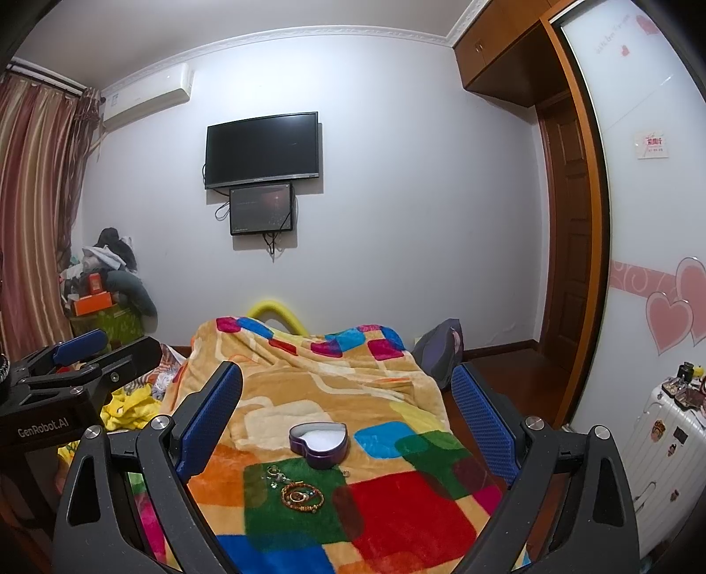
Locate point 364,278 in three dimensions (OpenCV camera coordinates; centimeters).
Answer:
(12.8, -8.7, 170.7)

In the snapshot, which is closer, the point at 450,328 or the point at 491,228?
the point at 450,328

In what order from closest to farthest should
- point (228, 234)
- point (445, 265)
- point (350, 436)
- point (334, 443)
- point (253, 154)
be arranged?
point (334, 443)
point (350, 436)
point (253, 154)
point (228, 234)
point (445, 265)

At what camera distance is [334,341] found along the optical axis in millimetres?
1028

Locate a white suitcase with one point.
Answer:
(661, 441)

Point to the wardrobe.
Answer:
[653, 220]

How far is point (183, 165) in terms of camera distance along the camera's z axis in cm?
147.2

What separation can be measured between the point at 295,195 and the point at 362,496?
158.0 centimetres

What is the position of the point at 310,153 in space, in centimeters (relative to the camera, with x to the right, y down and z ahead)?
(-19.4, -81.5, 145.6)

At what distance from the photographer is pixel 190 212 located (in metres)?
1.545

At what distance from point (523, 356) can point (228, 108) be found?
2867mm

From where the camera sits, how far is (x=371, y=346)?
3.133ft

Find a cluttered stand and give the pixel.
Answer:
(100, 305)

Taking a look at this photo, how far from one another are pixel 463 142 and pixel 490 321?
131.4 centimetres

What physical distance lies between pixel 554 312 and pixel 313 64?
2526 mm

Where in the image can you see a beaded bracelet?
[302, 496]

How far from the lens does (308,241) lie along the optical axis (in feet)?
5.378

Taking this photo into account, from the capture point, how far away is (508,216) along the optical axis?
168.0cm

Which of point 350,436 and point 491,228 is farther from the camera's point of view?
point 491,228

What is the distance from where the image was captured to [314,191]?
5.184ft

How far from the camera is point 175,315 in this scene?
167.2 cm
